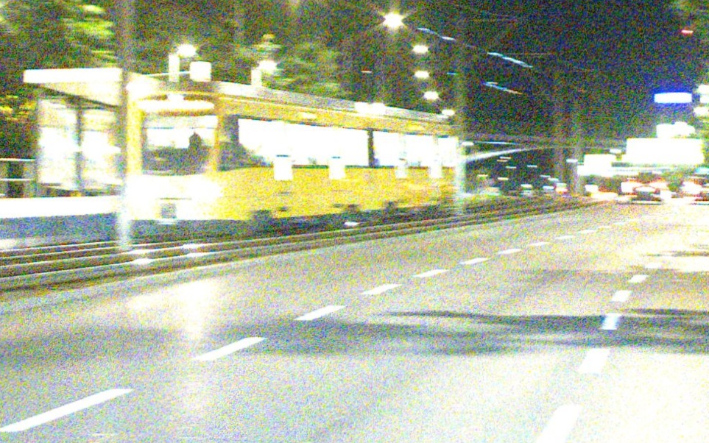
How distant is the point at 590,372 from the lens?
20736 millimetres

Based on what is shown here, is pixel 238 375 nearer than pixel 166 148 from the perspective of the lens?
Yes

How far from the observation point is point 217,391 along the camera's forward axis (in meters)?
18.1

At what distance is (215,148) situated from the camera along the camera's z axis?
60181mm

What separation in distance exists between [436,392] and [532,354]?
4451 millimetres

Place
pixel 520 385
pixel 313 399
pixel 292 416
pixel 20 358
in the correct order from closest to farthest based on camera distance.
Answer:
pixel 292 416 < pixel 313 399 < pixel 520 385 < pixel 20 358

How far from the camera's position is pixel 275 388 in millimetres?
18449

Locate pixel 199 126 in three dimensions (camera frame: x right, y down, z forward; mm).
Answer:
(-3696, -2246, 60139)

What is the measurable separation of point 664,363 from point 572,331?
14.1 ft

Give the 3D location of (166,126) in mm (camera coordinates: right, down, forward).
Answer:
(-4458, -2253, 60159)

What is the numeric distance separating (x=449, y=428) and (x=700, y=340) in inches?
382

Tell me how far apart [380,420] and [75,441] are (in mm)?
2439

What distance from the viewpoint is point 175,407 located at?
1695 cm

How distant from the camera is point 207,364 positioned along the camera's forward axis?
66.9ft

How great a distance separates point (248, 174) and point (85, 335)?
36.1m

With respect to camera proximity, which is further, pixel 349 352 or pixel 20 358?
pixel 349 352

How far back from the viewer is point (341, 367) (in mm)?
20709

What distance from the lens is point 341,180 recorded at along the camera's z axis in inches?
2721

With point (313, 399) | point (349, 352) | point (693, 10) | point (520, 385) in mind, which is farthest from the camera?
point (693, 10)

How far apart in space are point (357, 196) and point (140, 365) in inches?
2032

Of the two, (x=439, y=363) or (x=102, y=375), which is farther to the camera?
(x=439, y=363)

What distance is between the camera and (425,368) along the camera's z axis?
21.0 metres

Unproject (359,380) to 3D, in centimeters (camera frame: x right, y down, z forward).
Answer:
(4, 121, 1947)
